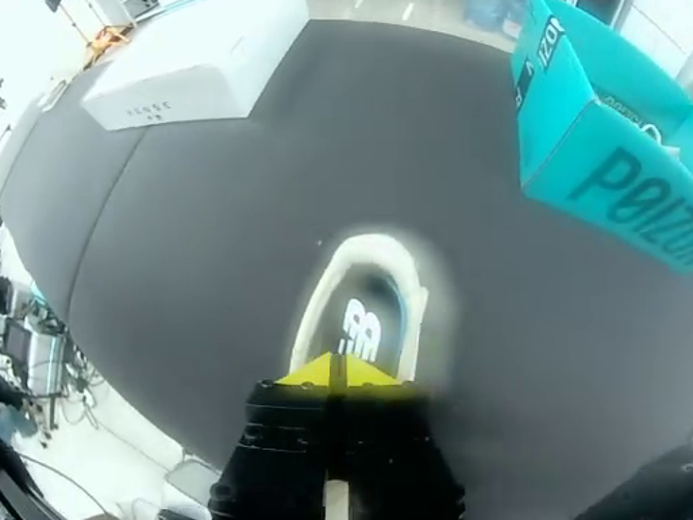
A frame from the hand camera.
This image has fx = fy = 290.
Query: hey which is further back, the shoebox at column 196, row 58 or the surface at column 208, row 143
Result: The surface at column 208, row 143.
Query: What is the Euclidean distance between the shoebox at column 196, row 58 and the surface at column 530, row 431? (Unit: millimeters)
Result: 576 millimetres.
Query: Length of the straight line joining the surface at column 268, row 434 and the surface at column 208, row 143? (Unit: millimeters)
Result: 378 millimetres.
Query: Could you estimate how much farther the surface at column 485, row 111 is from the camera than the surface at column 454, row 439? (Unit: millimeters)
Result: 88 millimetres.
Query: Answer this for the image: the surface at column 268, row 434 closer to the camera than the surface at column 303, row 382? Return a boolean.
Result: True
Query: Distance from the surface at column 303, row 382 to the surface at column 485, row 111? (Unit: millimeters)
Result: 375 millimetres.
